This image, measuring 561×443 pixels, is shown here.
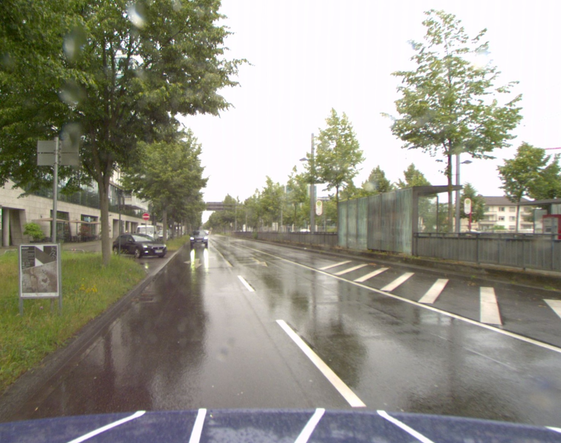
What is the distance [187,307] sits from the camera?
7464mm

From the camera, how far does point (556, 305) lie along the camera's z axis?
854cm

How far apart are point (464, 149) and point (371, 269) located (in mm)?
5139

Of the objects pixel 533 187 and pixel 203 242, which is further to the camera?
pixel 203 242

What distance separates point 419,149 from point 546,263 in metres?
4.84

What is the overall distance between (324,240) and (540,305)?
52.0 feet

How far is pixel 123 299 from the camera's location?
7.43 meters

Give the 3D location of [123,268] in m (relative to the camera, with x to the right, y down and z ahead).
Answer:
(-5.71, 1.68, 11.61)

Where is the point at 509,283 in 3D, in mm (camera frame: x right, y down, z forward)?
(5539, 1601, 10326)

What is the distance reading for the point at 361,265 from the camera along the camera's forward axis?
54.3ft

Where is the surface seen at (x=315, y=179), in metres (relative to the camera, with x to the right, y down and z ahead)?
(1.86, -2.63, 23.26)

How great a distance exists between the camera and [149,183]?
29.3 meters

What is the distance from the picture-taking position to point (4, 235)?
22964mm

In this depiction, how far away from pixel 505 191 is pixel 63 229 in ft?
128

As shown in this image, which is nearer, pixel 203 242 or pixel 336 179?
pixel 336 179

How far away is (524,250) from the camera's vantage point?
10253mm

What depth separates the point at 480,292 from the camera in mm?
10259

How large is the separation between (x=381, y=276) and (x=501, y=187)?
16589mm

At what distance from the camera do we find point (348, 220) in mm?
20549

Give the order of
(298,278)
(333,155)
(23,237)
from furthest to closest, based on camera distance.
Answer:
(23,237), (333,155), (298,278)

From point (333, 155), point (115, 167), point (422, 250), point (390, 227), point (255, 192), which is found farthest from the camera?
point (255, 192)

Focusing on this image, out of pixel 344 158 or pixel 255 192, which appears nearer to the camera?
pixel 344 158

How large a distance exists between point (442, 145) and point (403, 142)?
1.57 m
